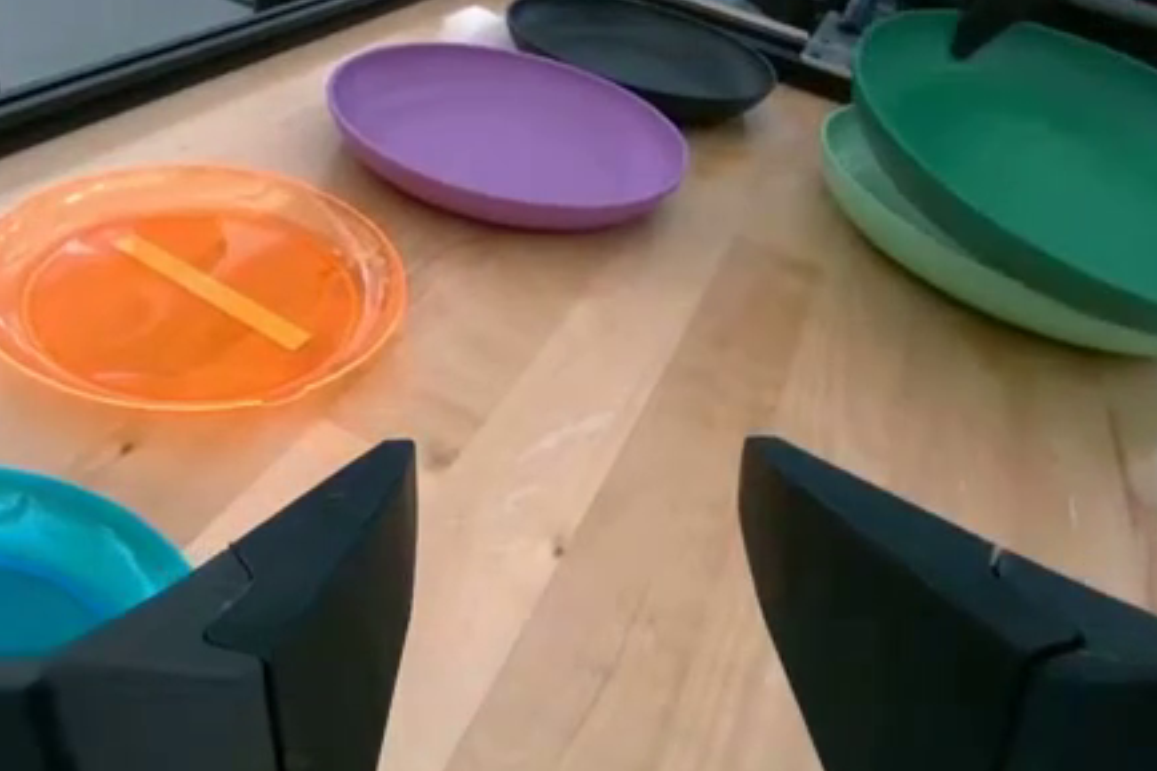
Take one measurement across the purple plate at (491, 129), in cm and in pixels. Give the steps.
Real size ≈ 18.9 cm
Edge pixels: (328, 97), (682, 178)
Size in pixels = √((682 − 328)² + (178 − 97)²) = 363 px
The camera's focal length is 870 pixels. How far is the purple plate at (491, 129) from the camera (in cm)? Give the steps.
Distance from the camera = focal length × real size ÷ size in pixels = 870 × 18.9 ÷ 363 = 45.3 cm
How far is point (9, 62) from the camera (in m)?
2.306
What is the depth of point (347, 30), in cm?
58.1
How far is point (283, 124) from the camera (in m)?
0.458
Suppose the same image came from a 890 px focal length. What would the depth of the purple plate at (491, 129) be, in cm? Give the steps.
Distance from the camera = focal length × real size ÷ size in pixels = 890 × 18.9 ÷ 363 = 46.3 cm
